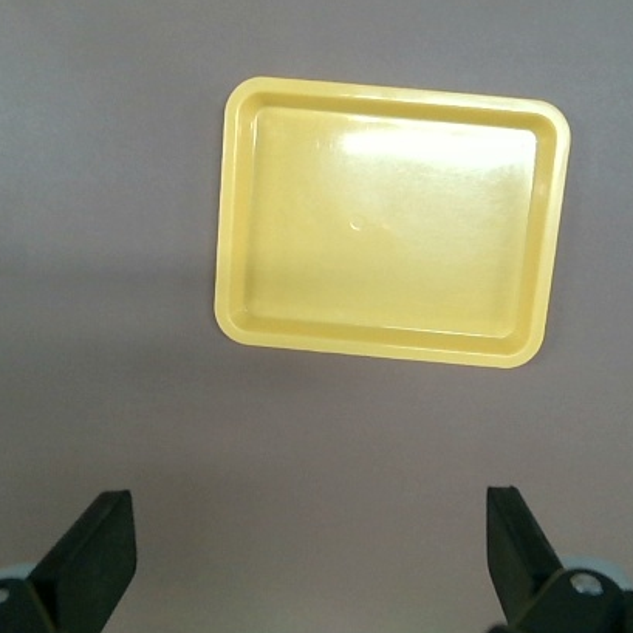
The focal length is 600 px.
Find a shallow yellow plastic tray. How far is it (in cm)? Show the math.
Location: (389, 215)
Edges: (222, 207), (556, 237)
Span in pixels = √((556 − 222)² + (237 − 207)²) = 335 px
Actual span ≈ 33.1 cm
Distance from the camera = focal length × actual span ÷ span in pixels = 600 × 33.1 ÷ 335 = 59.3 cm
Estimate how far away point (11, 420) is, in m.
0.662
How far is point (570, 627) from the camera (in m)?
0.093
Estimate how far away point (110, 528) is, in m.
0.135
